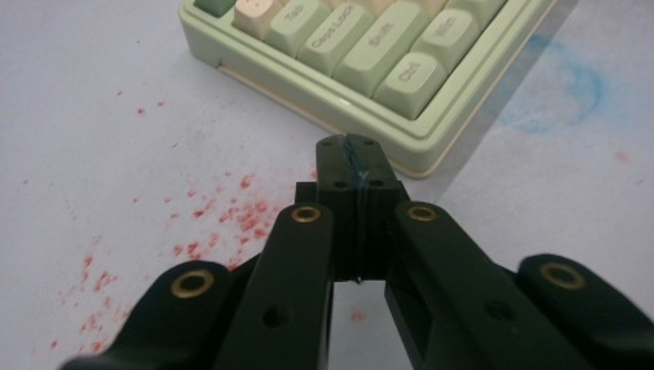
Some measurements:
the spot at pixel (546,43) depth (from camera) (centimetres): 14
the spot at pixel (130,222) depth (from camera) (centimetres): 15
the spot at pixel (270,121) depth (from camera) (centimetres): 16
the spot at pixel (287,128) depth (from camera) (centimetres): 15
